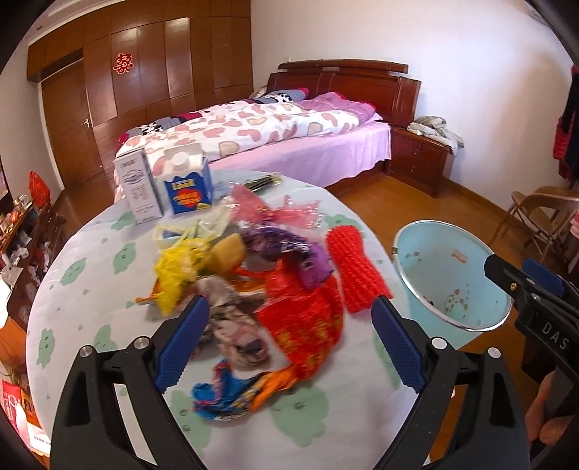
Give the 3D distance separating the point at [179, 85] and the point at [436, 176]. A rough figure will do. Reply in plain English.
The distance is about 3.4 metres.
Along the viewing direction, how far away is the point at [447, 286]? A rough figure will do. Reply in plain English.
The point at [447, 286] sits about 0.4 metres away.
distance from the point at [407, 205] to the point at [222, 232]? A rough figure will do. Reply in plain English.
Straight line: 1.6 metres.
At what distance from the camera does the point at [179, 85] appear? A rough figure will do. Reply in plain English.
Maybe 2.4 metres.
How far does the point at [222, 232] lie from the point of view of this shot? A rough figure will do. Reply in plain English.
Depth: 0.3 metres.
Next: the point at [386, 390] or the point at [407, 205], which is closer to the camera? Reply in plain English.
The point at [386, 390] is the nearer one.
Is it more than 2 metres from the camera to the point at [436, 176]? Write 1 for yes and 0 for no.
0
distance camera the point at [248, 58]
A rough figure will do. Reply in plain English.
2.8 metres, roughly.
